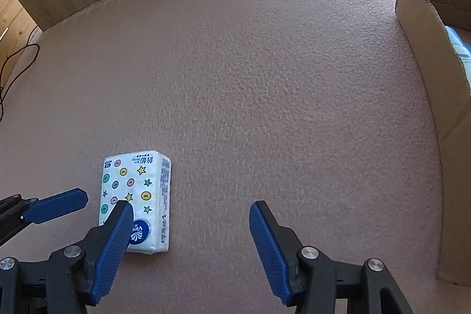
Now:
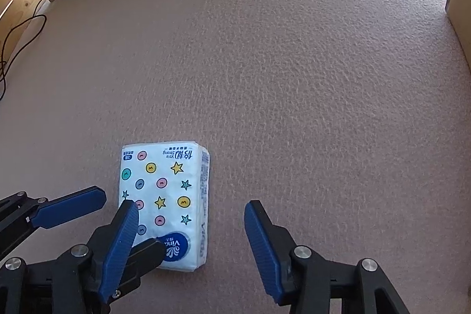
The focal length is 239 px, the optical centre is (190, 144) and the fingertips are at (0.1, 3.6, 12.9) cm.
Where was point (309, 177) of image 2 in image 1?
[252, 175]
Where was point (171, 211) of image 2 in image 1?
[136, 203]
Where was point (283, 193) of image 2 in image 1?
[230, 189]
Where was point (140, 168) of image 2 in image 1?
[116, 172]
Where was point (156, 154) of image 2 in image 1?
[128, 161]
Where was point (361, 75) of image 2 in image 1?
[300, 86]
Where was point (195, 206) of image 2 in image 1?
[155, 199]
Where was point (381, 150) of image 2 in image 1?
[318, 148]
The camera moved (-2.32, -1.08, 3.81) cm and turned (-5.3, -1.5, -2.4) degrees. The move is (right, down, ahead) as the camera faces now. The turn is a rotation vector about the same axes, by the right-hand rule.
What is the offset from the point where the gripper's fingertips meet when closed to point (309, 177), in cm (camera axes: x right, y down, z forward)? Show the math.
In image 1: (252, 175)
Lens distortion: too large to triangulate
Estimated depth ≈ 12.8 cm
Right of the camera ≈ 7.1 cm
Down from the camera ≈ 2.0 cm
Offset = (right, down, depth) − fingertips = (7.1, 2.0, 12.8) − (0.1, 3.6, 12.9) = (7.0, -1.6, -0.1) cm
Between the fingers? no
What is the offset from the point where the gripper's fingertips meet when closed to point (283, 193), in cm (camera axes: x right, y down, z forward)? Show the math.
In image 1: (230, 189)
Lens distortion: too large to triangulate
Estimated depth ≈ 13.2 cm
Right of the camera ≈ 5.5 cm
Down from the camera ≈ 2.9 cm
Offset = (right, down, depth) − fingertips = (5.5, 2.9, 13.2) − (0.1, 3.6, 12.9) = (5.4, -0.7, 0.3) cm
Between the fingers? no
